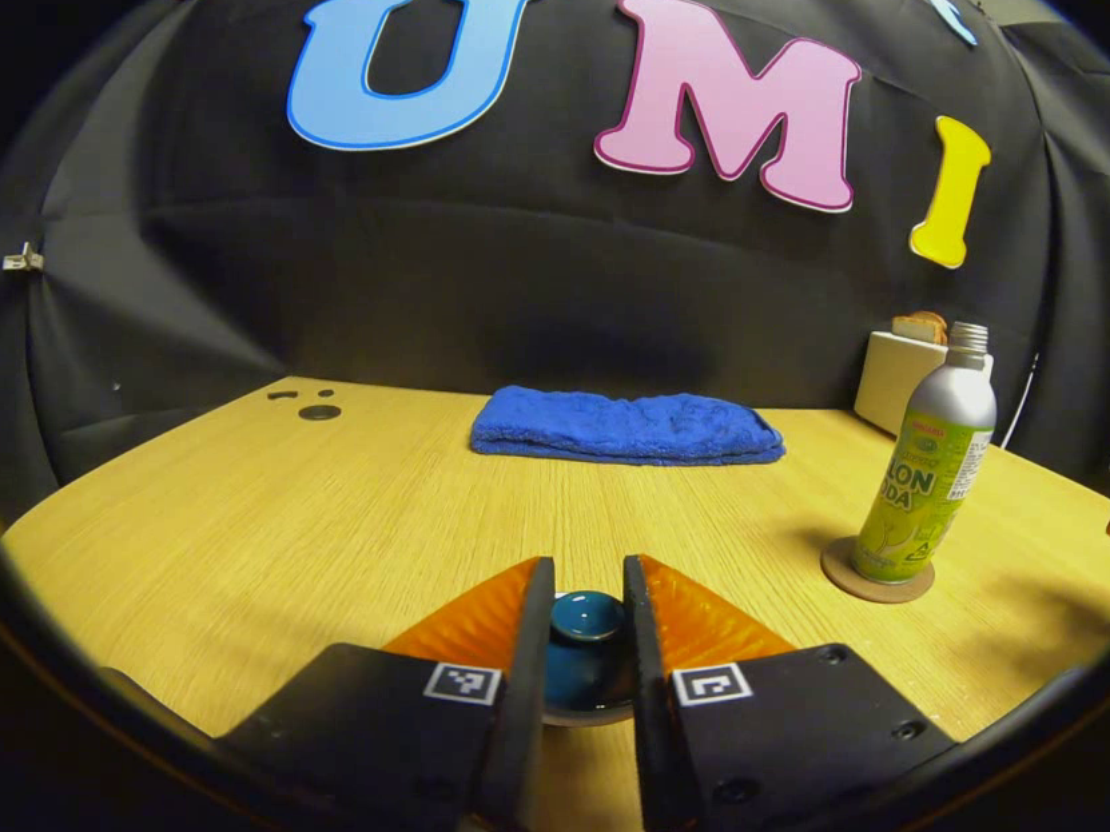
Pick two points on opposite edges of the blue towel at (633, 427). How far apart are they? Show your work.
Real span ≈ 30.0 cm
Edge pixels: (475, 420), (779, 435)
Span in pixels = √((779 - 475)² + (435 - 420)²) = 304 px
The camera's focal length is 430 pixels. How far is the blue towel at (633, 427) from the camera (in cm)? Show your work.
Depth = focal length · real span / span in pixels = 430 · 30.0 / 304 = 42.4 cm
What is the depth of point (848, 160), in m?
0.49
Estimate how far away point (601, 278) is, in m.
0.52
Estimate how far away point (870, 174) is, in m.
0.50
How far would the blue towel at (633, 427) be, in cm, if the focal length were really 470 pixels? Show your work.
Depth = focal length · real span / span in pixels = 470 · 30.0 / 304 = 46.4 cm
